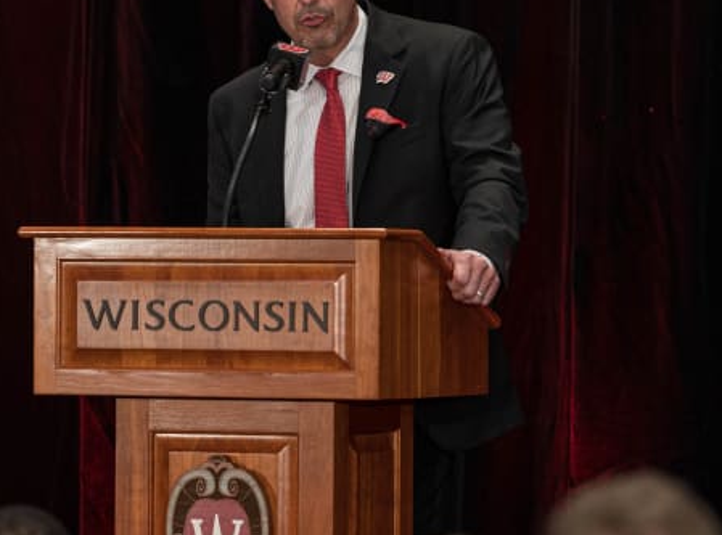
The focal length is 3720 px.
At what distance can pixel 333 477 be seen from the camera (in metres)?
5.56

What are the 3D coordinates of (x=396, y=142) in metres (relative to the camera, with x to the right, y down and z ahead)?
(0.06, -0.23, 6.82)

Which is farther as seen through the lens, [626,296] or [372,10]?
[626,296]

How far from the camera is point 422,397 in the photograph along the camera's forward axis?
5807mm

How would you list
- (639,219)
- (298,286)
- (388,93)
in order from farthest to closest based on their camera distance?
(639,219) → (388,93) → (298,286)

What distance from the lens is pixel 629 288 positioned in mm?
8712

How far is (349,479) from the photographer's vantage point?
5786mm

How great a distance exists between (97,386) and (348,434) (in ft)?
1.29

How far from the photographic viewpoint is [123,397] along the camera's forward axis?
579 cm

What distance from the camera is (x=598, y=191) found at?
8711 mm

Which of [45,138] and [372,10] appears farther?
[45,138]

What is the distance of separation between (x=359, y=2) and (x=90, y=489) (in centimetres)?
241

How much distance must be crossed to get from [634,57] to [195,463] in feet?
10.5

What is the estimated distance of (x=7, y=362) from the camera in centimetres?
972

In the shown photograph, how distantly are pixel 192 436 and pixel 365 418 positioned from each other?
342mm

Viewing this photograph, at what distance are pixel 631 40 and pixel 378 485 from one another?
286 cm

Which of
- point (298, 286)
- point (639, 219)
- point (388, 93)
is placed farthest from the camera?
point (639, 219)

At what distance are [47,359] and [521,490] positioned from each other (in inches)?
133

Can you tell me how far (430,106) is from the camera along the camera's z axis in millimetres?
6904

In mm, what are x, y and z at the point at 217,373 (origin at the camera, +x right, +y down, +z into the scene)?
(-214, 159, 5572)

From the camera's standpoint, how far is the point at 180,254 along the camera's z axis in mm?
5649

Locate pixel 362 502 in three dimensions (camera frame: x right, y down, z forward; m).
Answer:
(0.00, 0.37, 5.92)

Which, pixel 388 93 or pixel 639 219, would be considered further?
pixel 639 219
